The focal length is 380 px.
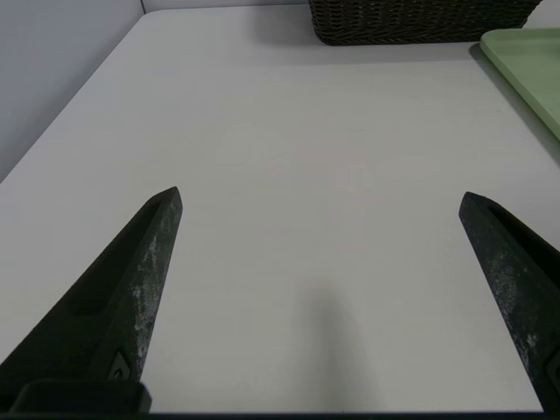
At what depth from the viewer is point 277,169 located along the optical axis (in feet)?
0.921

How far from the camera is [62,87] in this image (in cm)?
39.3

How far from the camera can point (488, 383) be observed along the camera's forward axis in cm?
16.3

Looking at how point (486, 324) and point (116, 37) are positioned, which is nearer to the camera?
point (486, 324)

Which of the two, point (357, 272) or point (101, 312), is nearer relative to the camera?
point (101, 312)

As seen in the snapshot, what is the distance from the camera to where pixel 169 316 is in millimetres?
199

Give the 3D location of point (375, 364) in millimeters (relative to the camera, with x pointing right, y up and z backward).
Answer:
(45, -72, -173)

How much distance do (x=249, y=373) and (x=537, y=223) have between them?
19.4 cm

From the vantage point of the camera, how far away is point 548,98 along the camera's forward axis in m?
0.326

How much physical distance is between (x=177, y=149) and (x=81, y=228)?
0.316 ft

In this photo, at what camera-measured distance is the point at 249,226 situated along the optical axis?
0.241 metres

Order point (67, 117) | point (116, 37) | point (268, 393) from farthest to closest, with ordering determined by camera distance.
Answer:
point (116, 37), point (67, 117), point (268, 393)

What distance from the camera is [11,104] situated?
0.328 meters

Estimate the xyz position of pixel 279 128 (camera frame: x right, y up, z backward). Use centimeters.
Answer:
(-0.1, 7.0, -32.1)

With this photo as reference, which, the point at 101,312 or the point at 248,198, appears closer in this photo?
the point at 101,312

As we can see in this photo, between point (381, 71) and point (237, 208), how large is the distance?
0.777 feet

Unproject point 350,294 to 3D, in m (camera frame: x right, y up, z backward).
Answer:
(0.038, -0.045, -0.201)

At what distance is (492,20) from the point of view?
0.406 meters

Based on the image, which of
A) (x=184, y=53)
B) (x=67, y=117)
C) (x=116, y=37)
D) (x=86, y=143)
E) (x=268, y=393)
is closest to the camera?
(x=268, y=393)

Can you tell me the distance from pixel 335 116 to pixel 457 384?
0.762ft

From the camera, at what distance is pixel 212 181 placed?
0.275 m

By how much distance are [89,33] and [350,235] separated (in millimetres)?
405

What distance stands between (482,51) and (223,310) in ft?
1.314
